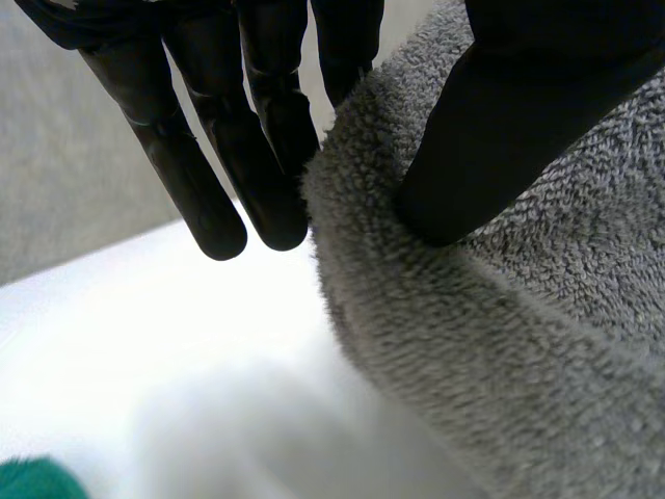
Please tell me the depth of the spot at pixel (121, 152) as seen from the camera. About 22.2 inches.
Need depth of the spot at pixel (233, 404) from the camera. About 11.1 inches from the camera.
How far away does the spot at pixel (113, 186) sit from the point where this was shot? About 22.6 inches.
